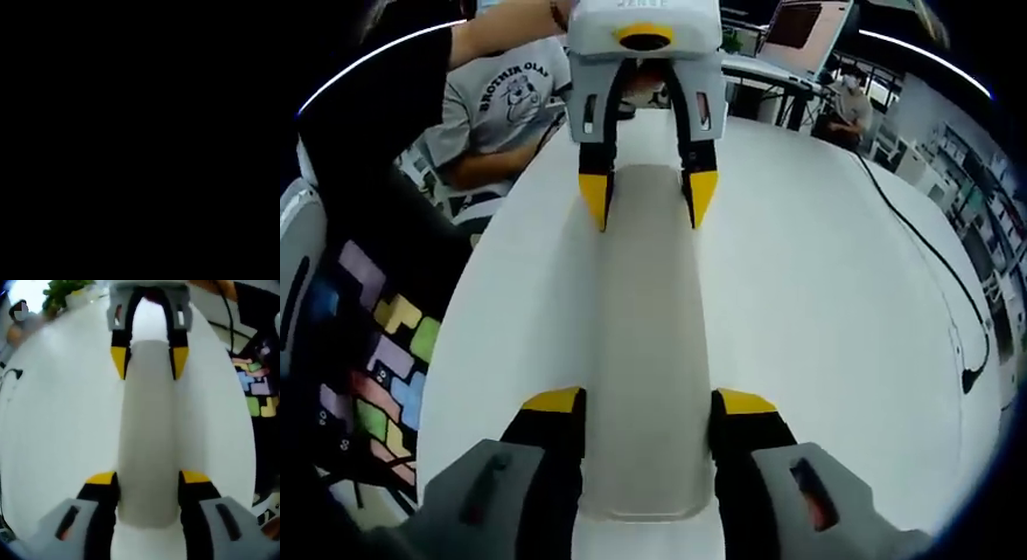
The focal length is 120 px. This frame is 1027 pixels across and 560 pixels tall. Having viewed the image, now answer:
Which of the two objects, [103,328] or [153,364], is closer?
[153,364]

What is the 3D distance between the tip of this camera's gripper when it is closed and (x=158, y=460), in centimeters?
2.9

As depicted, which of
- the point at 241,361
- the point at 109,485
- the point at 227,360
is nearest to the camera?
the point at 109,485

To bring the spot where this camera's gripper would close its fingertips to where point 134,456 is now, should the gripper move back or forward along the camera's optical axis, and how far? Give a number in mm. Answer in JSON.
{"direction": "back", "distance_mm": 20}

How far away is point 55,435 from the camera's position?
0.494 ft

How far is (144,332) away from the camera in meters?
0.22

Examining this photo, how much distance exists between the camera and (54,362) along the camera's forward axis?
0.712 feet

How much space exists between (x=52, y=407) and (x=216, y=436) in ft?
0.83

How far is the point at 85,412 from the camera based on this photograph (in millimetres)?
158

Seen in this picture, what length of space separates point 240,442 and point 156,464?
125 mm

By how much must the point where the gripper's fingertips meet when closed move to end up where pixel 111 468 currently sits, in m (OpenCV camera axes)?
(-0.040, 0.006, 0.006)

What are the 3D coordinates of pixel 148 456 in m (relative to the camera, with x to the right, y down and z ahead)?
(0.007, 0.032, 0.102)

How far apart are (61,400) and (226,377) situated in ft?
0.92

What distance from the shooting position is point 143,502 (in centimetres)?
8.6

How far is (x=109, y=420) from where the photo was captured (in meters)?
0.15

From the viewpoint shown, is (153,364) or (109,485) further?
(153,364)

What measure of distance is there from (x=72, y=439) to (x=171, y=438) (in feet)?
0.41

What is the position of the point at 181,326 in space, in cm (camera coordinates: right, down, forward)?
(4.7, -11.2, 10.8)

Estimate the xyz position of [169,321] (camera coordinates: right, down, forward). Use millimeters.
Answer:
(33, -121, 111)

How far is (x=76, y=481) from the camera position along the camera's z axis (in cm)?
12.7

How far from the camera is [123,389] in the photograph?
16.5 cm

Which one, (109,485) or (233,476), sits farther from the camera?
(233,476)

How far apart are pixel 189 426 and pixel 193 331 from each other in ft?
0.78

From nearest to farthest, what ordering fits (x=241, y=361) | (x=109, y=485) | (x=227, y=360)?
(x=109, y=485) < (x=227, y=360) < (x=241, y=361)

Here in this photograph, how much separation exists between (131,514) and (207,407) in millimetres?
154

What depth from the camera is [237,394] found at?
0.15 m

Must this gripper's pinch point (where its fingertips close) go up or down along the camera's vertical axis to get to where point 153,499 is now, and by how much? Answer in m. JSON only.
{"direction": "down", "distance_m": 0.018}
